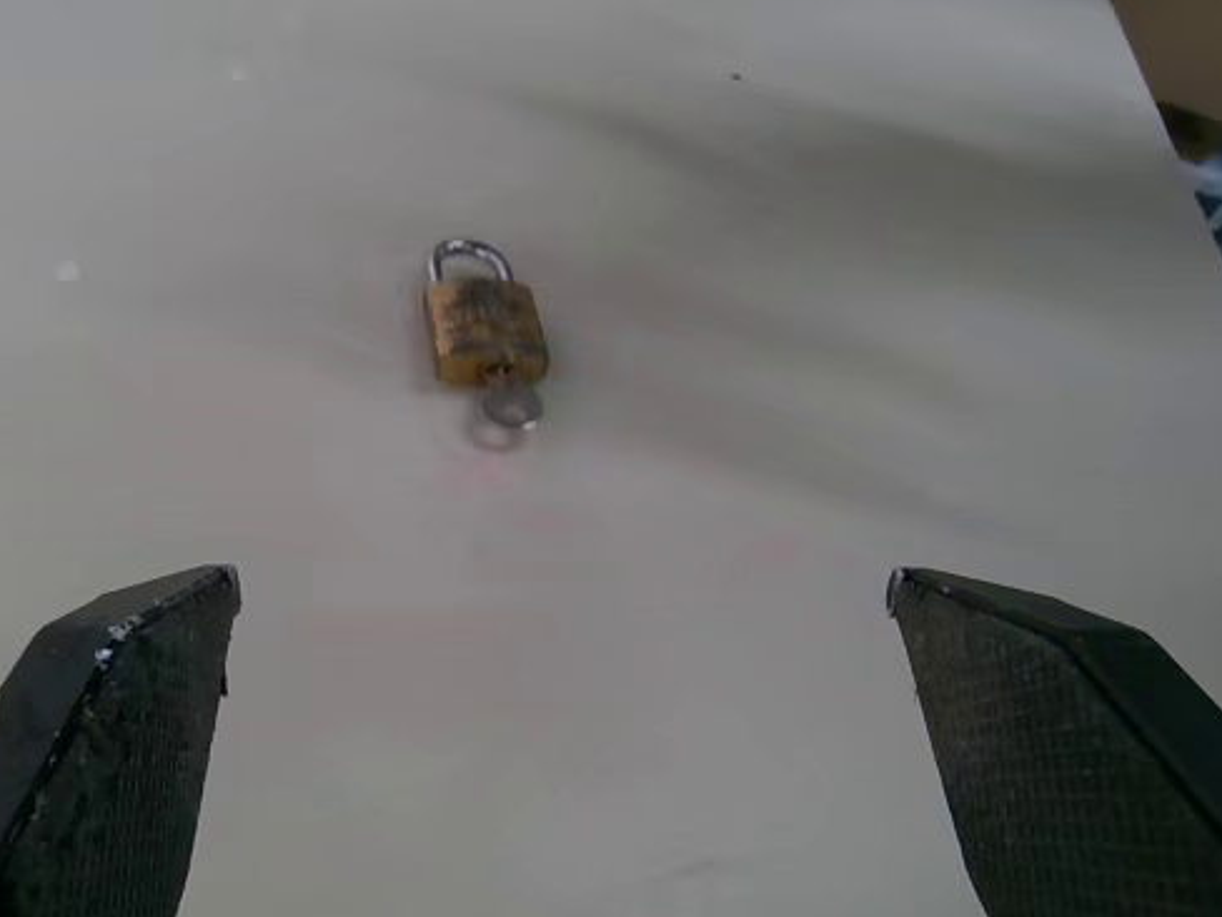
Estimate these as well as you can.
<question>narrower than 1 centimetre, the brass padlock? True or false?</question>
<answer>False.</answer>
